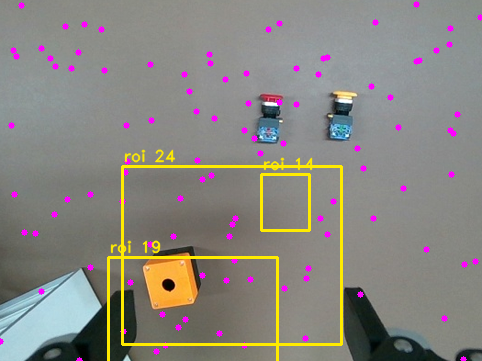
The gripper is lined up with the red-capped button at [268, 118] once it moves 2 centimetres right and 9 centimetres up.
